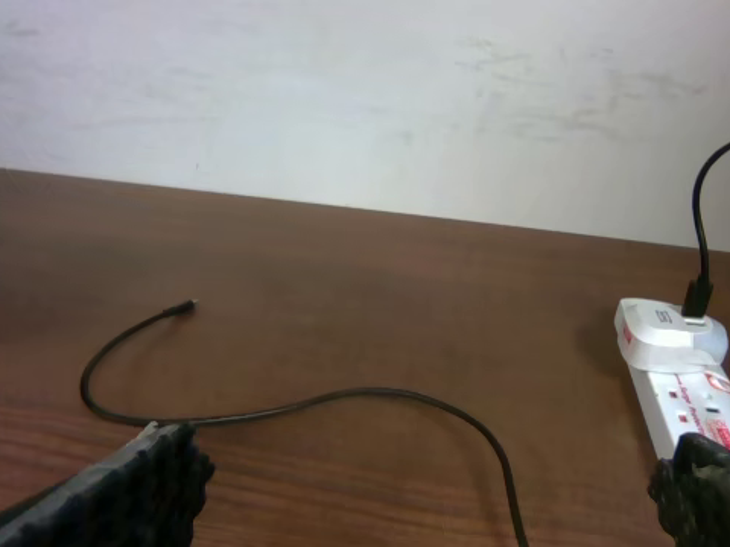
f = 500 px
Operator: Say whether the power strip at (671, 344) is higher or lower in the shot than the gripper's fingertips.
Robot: In the shot, the power strip at (671, 344) appears higher than the gripper's fingertips.
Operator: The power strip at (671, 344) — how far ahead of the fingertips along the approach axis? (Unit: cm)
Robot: The axial distance from the jaws to the power strip at (671, 344) is 22.2 cm.
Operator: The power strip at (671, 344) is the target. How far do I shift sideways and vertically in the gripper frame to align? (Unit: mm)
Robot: To line the gripper up with the power strip at (671, 344) in its own frame, it should move 162 mm right and 118 mm down.
